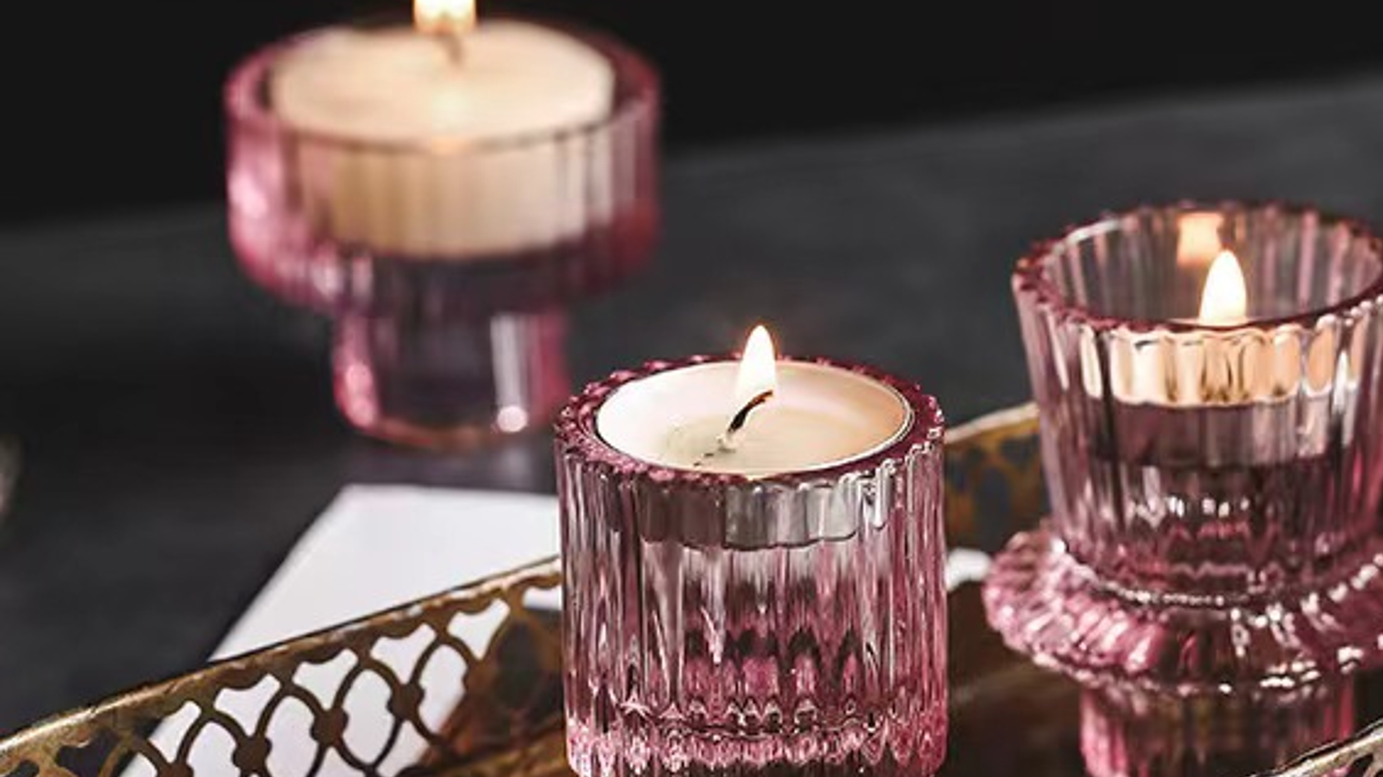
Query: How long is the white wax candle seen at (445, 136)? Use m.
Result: approx. 0.051 m
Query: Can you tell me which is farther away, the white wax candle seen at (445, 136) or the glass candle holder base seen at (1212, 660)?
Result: the white wax candle
